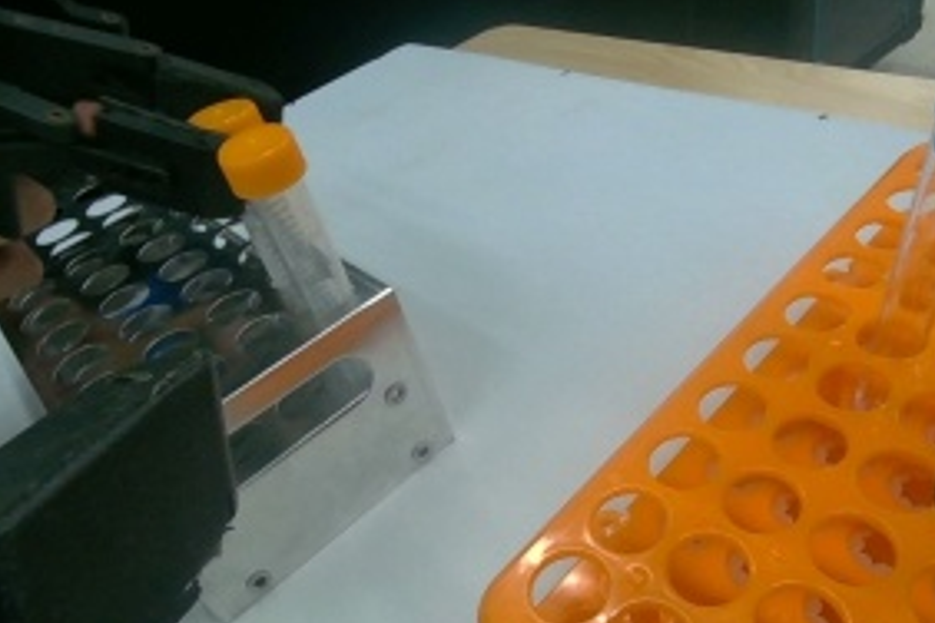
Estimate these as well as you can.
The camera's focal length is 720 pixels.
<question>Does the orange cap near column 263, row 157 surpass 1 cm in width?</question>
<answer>yes</answer>
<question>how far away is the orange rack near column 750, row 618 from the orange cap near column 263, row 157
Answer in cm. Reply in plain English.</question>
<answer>Approximately 16.4 cm.</answer>
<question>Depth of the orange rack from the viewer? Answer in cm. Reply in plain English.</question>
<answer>That's 15.2 cm.</answer>
